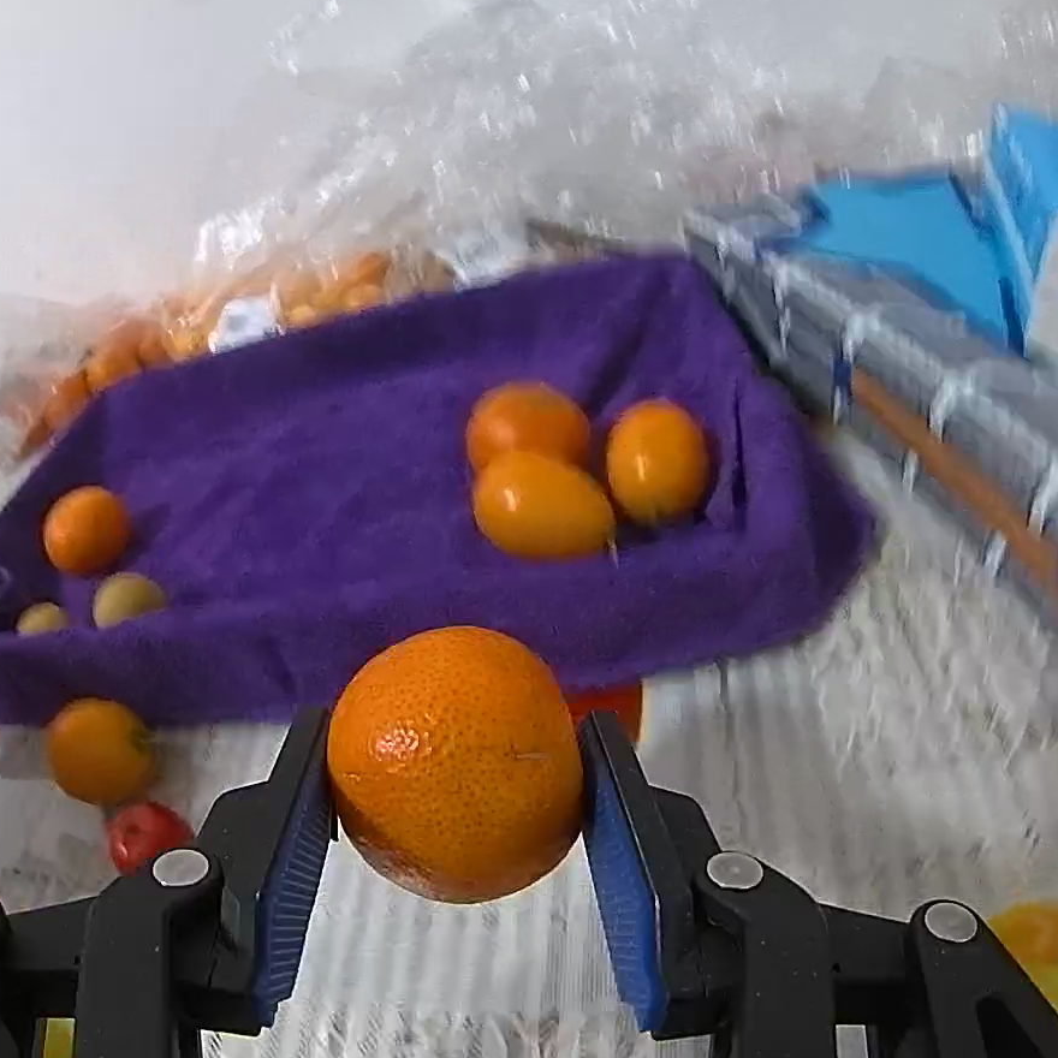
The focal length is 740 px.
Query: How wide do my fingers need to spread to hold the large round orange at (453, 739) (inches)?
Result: Close to 1.4 in.
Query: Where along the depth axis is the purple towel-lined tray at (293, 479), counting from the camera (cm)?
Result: 30.9 cm from the camera.
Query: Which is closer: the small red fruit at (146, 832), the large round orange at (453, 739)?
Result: That's the large round orange.
